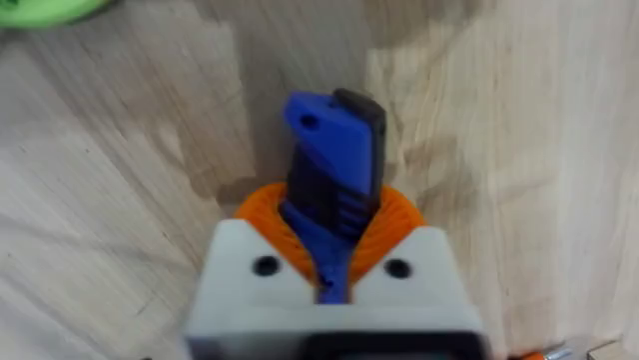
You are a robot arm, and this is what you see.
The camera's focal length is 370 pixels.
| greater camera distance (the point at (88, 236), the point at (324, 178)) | the point at (88, 236) |
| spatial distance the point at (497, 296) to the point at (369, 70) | 220 millimeters |
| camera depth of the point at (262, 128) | 185 millimeters |
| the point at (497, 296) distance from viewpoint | 292 millimeters |
